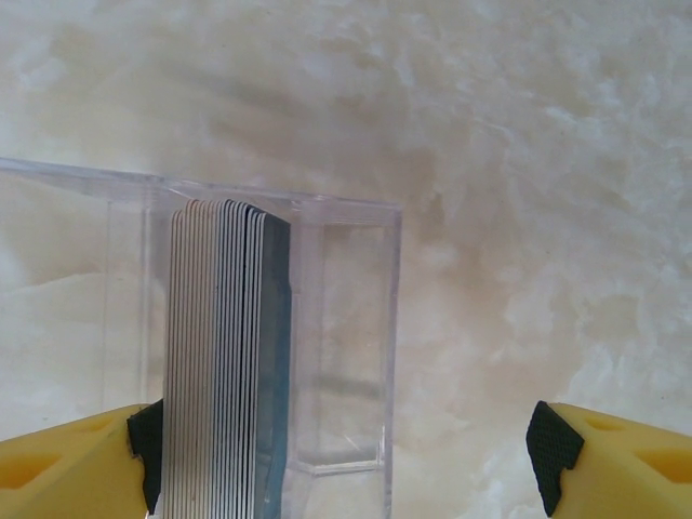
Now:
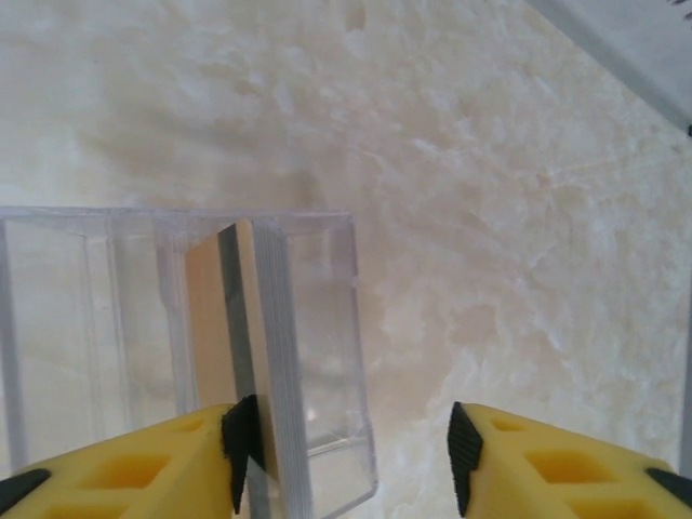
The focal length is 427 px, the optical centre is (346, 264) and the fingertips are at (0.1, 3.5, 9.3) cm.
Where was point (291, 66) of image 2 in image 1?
[413, 34]
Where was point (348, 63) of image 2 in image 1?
[475, 25]
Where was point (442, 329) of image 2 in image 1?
[573, 321]
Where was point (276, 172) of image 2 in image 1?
[397, 150]
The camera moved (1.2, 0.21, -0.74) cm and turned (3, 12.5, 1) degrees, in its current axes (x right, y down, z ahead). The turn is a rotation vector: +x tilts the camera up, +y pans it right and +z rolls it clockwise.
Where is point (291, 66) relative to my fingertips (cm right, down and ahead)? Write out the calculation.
Same point in image 1: (413, 34)
Lens distortion: small
With the camera's turn undone = (413, 34) rotated by (-3, -12.5, -1) degrees = (315, 64)
Parallax in x = 315 - 291 = 24 px
Pixels from centre = 315 - 346 = -31 px
Depth = (focal length * move right - pixels from centre * move ahead) / parallax = (427 * 1.2 - (-31) * (-0.74)) / 24 = (512.4 - 22.94) / 24 = 489.46 / 24 = 20.4 cm
Right of the camera = (x - centre x) * depth / focal length = (291 - 346) * 20.4 / 427 = -2.6 cm
Down from the camera = (y - centre y) * depth / focal length = (66 - 264) * 20.4 / 427 = -9.5 cm
Offset = (right, down, depth) - fingertips = (-2.6, -9.5, 20.4) - (0.1, 3.5, 9.3) = (-2.7, -13.0, 11.1) cm
Between the fingers? no
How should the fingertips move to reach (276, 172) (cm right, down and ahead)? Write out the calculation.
Same point in image 1: (397, 150)
Lens distortion: small
With the camera's turn undone = (397, 150) rotated by (-3, -12.5, -1) degrees = (302, 174)
Parallax in x = 302 - 276 = 26 px
Pixels from centre = 302 - 346 = -44 px
Depth = (focal length * move right - pixels from centre * move ahead) / parallax = (427 * 1.2 - (-44) * (-0.74)) / 26 = (512.4 - 32.56) / 26 = 479.84 / 26 = 18.5 cm
Right of the camera = (x - centre x) * depth / focal length = (276 - 346) * 18.5 / 427 = -3.0 cm
Down from the camera = (y - centre y) * depth / focal length = (172 - 264) * 18.5 / 427 = -4.0 cm
Offset = (right, down, depth) - fingertips = (-3.0, -4.0, 18.5) - (0.1, 3.5, 9.3) = (-3.1, -7.5, 9.2) cm
Between the fingers? no
